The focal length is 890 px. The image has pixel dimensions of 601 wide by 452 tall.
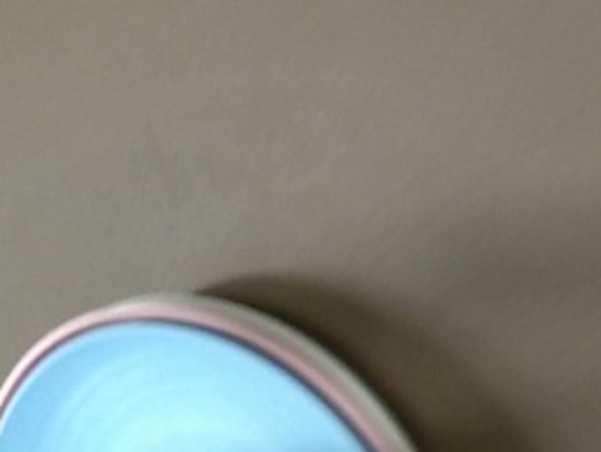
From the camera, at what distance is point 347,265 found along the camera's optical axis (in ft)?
0.955

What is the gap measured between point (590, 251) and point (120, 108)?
0.578ft

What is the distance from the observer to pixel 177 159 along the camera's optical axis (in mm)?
322

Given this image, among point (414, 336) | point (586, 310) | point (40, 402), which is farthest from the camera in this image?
point (40, 402)

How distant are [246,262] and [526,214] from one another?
10.2cm

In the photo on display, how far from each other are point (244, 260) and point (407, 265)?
62mm

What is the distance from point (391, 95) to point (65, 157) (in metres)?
0.139

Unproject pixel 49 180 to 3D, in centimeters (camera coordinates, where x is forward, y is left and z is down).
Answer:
(35.6, 9.6, -1.7)

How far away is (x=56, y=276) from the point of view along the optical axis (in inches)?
14.23

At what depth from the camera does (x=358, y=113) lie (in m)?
0.282

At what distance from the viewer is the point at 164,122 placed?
0.323 metres

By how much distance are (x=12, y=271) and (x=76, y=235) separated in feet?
0.133

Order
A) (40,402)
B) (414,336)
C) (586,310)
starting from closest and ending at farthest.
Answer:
(586,310) < (414,336) < (40,402)

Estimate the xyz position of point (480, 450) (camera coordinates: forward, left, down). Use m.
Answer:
(0.274, -0.057, 0.071)

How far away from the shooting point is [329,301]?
296 mm

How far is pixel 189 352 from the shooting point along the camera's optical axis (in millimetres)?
300

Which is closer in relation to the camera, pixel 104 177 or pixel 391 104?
pixel 391 104

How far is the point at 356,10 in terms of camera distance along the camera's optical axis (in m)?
0.278

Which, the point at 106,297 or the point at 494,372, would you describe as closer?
the point at 494,372

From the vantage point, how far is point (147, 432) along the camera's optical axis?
320 millimetres

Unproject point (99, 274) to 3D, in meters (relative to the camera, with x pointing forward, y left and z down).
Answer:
(0.349, 0.076, 0.019)

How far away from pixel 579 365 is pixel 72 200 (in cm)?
20.1

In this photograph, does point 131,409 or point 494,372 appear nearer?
point 494,372
